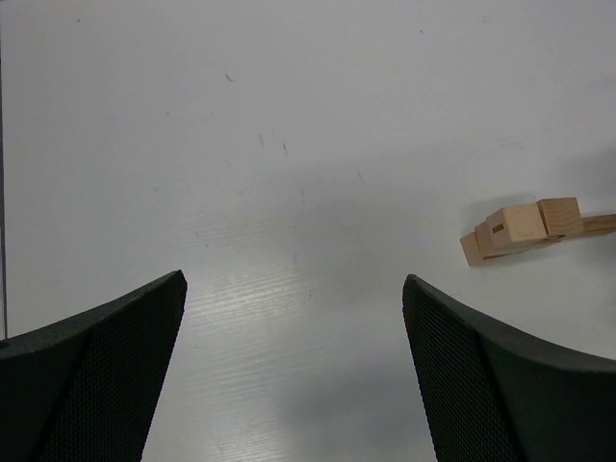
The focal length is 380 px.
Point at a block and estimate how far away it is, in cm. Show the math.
Pixel: (516, 226)
Opposite edges: (511, 206), (521, 246)
Span in the image = √((521 − 511)² + (246 − 206)²) = 41 px
Physical span ≈ 3.4 cm
Distance = focal length × physical span ÷ span in the image = 380 × 3.4 ÷ 41 = 31.5 cm
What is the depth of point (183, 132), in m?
0.411
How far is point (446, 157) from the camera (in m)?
0.409
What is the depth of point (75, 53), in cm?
43.5
